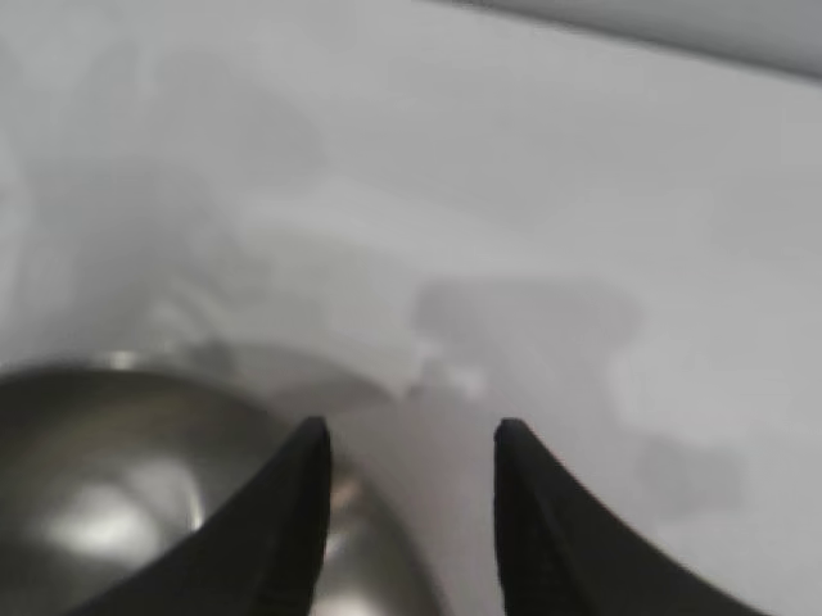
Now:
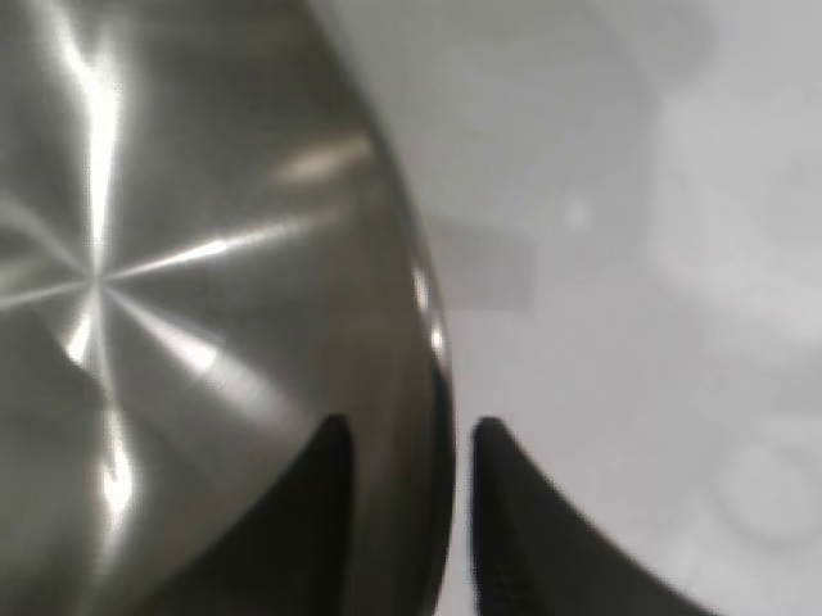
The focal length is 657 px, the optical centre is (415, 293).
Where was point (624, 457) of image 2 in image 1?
out of view
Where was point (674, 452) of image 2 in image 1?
out of view
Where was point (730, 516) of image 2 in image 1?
out of view
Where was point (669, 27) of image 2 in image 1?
[631, 449]
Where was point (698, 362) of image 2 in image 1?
out of view
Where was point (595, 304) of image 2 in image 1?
out of view
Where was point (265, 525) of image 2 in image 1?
on the gripper
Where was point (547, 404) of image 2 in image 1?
out of view
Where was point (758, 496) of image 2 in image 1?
out of view
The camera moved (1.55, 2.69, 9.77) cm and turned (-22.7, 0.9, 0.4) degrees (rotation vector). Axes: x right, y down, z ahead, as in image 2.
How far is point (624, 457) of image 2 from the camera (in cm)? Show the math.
Same point in image 1: out of view, so can't triangulate
Depth: about 21.2 cm
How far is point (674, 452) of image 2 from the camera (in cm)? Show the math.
Same point in image 1: out of view, so can't triangulate
Depth: about 21.0 cm
